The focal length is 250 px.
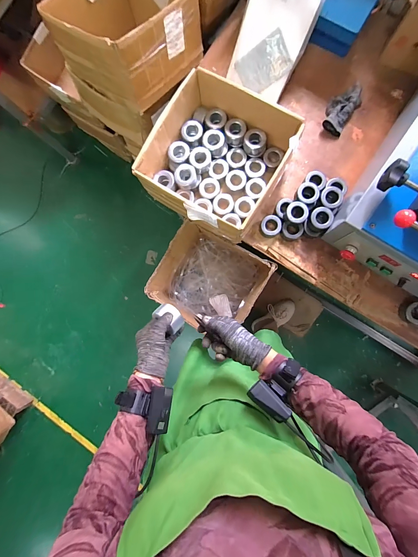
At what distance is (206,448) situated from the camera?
1.115ft

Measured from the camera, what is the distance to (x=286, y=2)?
25.26 inches

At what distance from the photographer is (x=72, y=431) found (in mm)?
1466

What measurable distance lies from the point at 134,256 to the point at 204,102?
0.93m

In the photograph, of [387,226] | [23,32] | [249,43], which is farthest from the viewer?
[23,32]

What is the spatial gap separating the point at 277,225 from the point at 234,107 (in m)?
0.35

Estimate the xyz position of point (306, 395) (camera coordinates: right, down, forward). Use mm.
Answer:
(154, 184, 396)

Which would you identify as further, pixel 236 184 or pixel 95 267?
pixel 95 267

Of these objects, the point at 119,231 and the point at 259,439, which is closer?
the point at 259,439

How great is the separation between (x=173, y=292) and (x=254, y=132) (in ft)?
1.95

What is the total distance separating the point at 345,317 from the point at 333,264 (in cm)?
68.8

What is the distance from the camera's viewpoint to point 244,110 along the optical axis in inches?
27.23

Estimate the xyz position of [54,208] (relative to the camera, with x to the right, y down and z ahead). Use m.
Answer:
(-0.937, -0.426, 1.529)

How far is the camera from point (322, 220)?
72.3 centimetres

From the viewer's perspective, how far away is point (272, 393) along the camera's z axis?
16.24 inches

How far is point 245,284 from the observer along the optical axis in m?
0.97

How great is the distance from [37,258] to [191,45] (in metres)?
1.38

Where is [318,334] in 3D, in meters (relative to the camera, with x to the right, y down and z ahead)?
(0.576, 0.293, 1.326)

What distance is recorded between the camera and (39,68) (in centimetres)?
106.9

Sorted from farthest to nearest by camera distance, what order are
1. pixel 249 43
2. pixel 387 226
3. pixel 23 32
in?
pixel 23 32, pixel 249 43, pixel 387 226

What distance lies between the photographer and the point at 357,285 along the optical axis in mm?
745

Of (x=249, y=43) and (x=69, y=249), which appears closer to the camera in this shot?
(x=249, y=43)

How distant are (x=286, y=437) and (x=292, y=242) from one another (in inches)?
20.28
